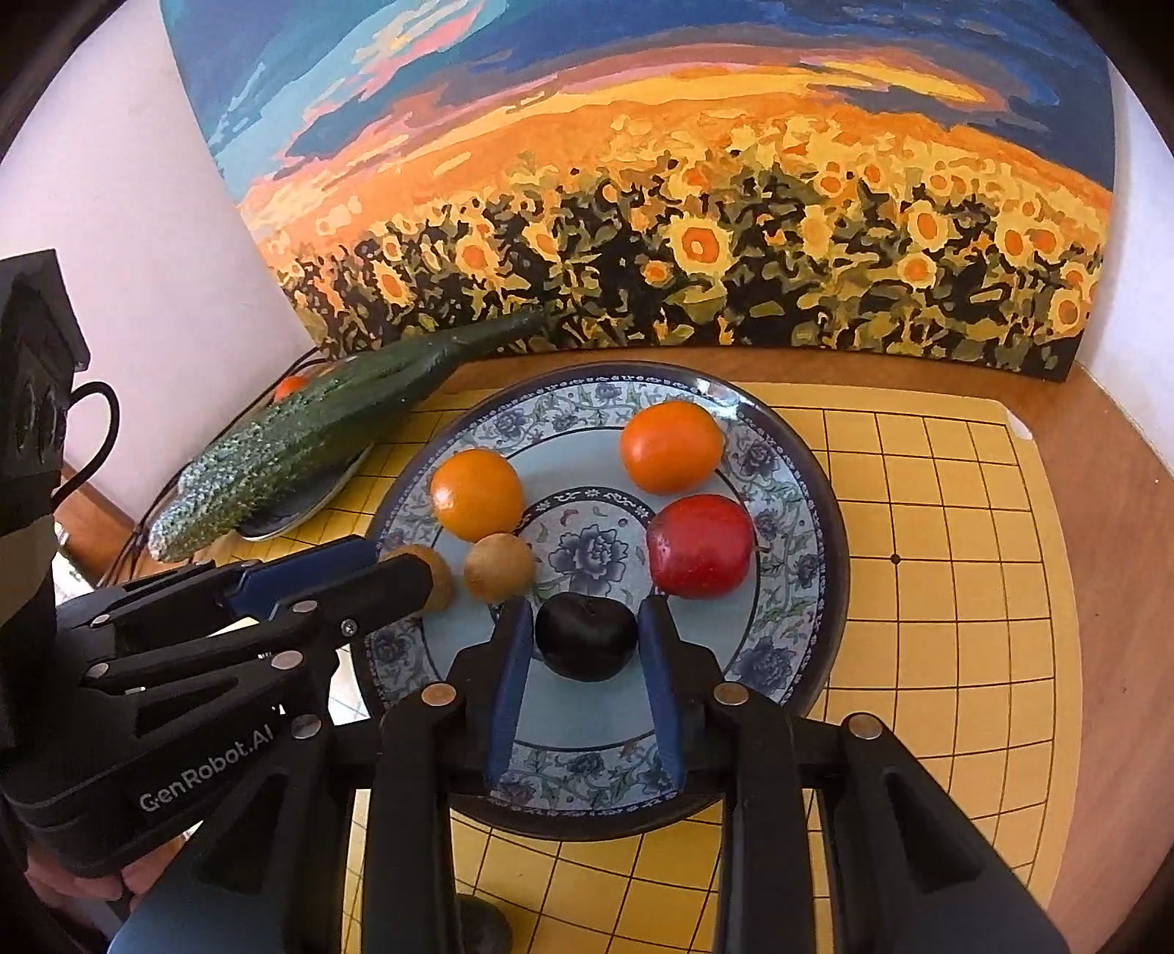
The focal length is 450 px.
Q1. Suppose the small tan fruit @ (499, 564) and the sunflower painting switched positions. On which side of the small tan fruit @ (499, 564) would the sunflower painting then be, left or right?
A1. left

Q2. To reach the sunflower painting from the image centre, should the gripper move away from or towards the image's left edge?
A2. away from

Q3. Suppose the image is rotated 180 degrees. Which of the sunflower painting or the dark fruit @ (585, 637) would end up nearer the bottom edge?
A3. the sunflower painting

